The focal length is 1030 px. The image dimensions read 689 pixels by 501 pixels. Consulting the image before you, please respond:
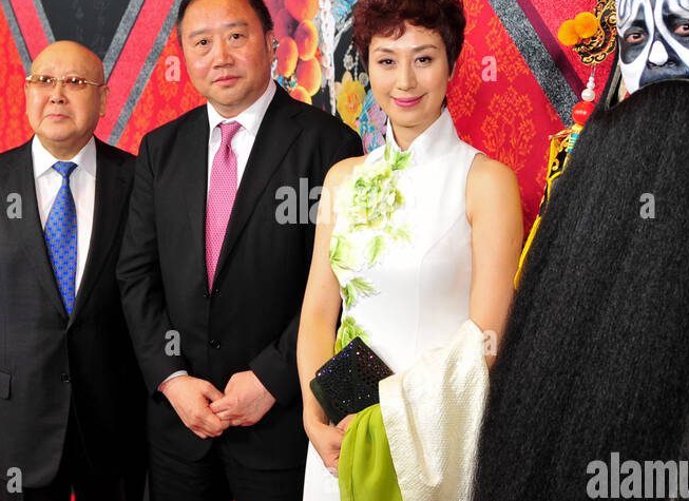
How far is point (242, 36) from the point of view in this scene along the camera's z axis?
249 cm

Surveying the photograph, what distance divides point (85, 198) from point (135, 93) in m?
1.38

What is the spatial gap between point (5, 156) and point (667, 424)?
1.76m

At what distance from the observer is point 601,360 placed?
168cm

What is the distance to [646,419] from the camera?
1622mm

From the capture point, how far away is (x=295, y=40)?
3.26 meters

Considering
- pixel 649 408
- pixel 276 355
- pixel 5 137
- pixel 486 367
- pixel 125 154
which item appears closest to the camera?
pixel 649 408

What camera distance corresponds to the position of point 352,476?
202cm

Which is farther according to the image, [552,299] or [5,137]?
[5,137]

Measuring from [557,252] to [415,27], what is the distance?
61 cm

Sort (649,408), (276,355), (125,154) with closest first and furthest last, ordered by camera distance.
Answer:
(649,408)
(276,355)
(125,154)

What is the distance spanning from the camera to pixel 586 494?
64.4 inches

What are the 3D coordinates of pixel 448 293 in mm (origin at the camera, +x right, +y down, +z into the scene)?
(213, 89, 2108)

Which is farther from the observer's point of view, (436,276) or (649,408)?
(436,276)

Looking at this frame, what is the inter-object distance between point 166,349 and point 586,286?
1100mm

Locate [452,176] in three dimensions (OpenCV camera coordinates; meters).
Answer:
(0.22, -0.15, 2.14)

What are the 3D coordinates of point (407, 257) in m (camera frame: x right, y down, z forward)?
(0.13, 0.02, 2.10)

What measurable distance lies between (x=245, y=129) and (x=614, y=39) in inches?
35.9

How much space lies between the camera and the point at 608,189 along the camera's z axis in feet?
5.86

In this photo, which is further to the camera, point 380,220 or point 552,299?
point 380,220

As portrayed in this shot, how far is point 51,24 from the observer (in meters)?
4.37

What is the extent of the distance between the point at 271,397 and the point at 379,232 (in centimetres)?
49

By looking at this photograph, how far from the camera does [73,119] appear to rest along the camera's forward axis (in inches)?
102
